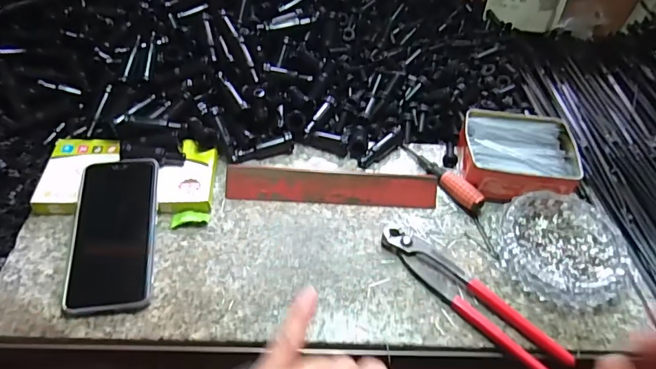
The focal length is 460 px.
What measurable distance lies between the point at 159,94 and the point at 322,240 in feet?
0.895

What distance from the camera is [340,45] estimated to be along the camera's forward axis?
0.641 m

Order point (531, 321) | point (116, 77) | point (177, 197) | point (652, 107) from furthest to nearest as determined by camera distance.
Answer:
point (652, 107), point (116, 77), point (177, 197), point (531, 321)

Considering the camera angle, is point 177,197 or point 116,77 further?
point 116,77

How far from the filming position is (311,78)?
60.1cm

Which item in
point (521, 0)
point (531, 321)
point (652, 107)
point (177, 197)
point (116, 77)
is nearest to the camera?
point (531, 321)

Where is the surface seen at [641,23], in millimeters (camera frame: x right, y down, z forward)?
(487, -251, 717)

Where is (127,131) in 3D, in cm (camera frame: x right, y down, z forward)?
(-22.4, -5.9, 51.6)

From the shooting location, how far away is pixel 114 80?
551mm

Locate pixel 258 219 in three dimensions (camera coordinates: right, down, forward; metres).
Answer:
(-0.074, 0.038, 0.496)

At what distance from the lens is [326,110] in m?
0.588

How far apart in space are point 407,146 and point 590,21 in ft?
1.560

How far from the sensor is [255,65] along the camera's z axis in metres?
0.582

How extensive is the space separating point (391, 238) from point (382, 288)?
53 millimetres

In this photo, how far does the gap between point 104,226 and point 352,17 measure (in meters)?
0.431

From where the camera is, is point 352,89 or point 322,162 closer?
point 322,162

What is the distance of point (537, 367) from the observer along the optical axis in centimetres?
39.2

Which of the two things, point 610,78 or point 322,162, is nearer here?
point 322,162

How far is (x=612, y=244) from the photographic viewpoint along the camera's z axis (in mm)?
469

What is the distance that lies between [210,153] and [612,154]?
0.490 m

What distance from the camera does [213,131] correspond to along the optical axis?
0.519m

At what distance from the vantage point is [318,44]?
0.632m

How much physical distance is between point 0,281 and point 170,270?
6.11 inches
